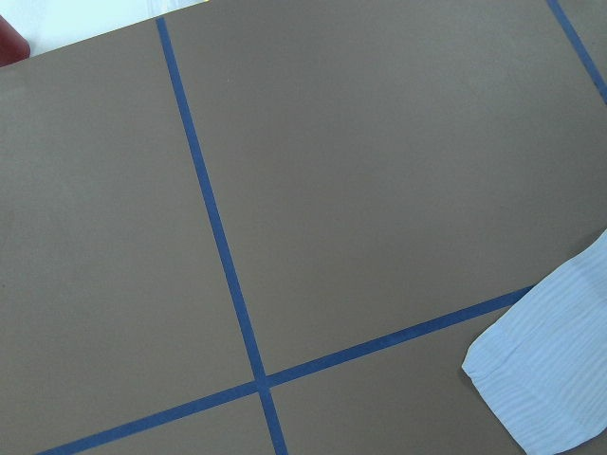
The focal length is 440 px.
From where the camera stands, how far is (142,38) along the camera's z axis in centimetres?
47.4

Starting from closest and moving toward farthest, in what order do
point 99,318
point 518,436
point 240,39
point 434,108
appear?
point 518,436
point 99,318
point 434,108
point 240,39

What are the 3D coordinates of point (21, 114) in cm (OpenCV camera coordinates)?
(-29.6, -12.1, 46.0)

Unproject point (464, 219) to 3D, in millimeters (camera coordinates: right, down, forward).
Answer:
(148, -10, 407)

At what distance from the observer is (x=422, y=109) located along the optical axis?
1.432 feet

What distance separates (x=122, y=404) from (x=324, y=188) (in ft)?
0.867

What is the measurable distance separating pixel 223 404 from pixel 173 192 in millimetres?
201

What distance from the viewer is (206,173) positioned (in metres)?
0.432

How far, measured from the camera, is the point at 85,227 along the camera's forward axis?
0.425 metres

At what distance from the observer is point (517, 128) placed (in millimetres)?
426

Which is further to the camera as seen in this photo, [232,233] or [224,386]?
[232,233]

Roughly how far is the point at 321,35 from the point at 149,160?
0.220 meters

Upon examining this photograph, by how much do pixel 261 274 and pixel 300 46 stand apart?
0.242 metres

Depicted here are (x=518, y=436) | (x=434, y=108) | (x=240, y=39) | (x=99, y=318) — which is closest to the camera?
(x=518, y=436)

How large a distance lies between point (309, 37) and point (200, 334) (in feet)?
1.047

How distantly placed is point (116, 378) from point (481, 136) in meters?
0.405

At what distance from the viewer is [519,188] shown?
1.350ft

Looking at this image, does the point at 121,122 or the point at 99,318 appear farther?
the point at 121,122

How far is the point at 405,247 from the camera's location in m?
0.404

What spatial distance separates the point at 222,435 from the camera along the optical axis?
37.4 centimetres

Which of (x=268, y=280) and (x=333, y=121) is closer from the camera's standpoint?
(x=268, y=280)

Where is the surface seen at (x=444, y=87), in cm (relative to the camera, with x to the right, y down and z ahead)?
(14.0, -14.3, 44.1)

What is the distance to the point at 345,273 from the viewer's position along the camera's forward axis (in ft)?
1.316
